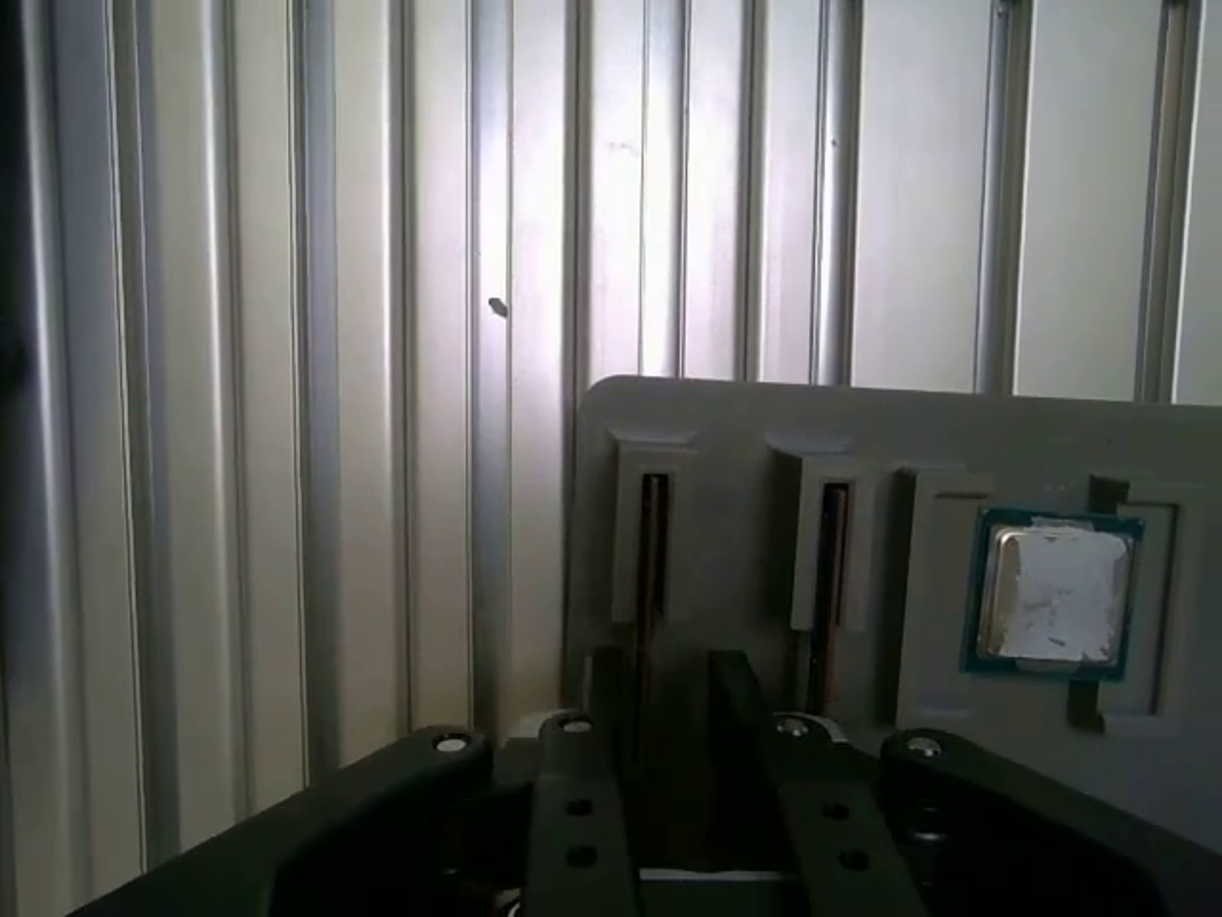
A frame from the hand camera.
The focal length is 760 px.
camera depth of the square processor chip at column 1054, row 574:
6 inches.
